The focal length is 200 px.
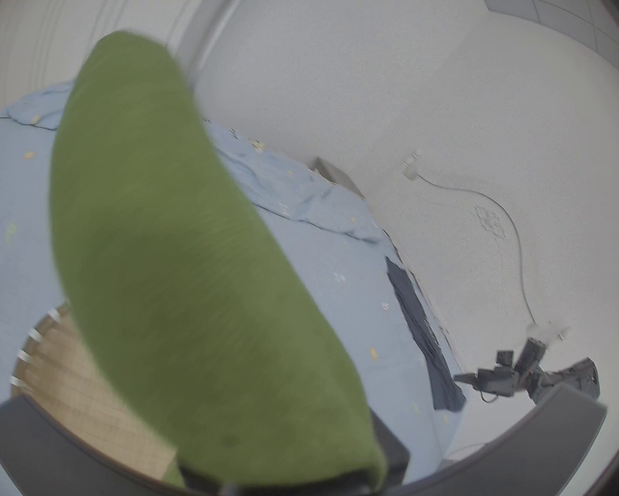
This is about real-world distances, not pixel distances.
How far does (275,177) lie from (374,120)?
140.7 cm

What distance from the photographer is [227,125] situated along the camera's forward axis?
1219 mm

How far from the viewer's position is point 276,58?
956mm

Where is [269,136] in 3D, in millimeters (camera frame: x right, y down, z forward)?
(-305, -882, 1384)

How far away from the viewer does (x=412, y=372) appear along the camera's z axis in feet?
1.75

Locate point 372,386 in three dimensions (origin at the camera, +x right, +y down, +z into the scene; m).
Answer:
(0.154, 0.329, 0.404)

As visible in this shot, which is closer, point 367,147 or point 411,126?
point 411,126

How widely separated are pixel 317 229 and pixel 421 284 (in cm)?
79.3

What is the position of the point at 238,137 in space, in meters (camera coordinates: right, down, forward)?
(-0.317, -0.507, 0.776)

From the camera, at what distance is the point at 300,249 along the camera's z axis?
573 mm

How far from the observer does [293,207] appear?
65.5 cm

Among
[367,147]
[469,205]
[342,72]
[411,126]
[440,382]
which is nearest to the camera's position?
[440,382]

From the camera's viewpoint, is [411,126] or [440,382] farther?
[411,126]

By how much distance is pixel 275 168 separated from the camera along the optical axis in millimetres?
695

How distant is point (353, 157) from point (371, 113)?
442 millimetres

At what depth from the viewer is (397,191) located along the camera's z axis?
4.392 ft

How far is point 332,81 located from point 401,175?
2.854 feet

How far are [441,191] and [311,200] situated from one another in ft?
3.02

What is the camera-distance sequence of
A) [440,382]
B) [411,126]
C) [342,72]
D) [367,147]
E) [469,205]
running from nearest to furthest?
1. [440,382]
2. [469,205]
3. [342,72]
4. [411,126]
5. [367,147]

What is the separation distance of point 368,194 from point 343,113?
0.71 m

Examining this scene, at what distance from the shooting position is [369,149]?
66.81 inches

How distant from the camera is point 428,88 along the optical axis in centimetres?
125.3

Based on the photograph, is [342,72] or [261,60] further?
[342,72]
